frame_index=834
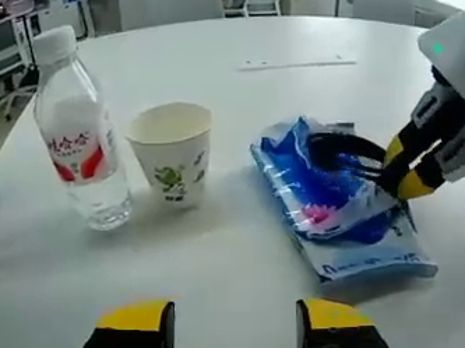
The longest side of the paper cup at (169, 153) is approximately 89 millimeters.
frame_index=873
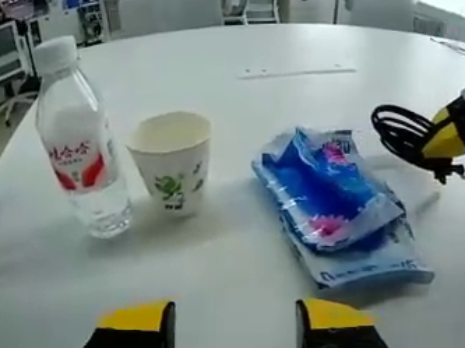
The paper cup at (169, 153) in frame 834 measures 63 millimeters across.
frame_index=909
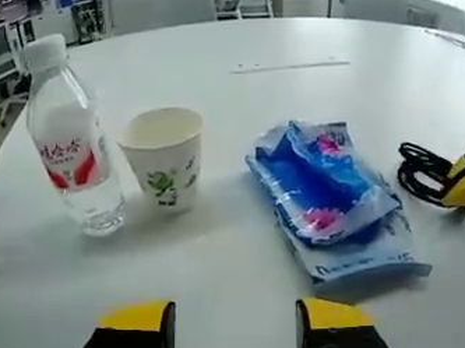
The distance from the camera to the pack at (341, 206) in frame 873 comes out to 244 millimeters.
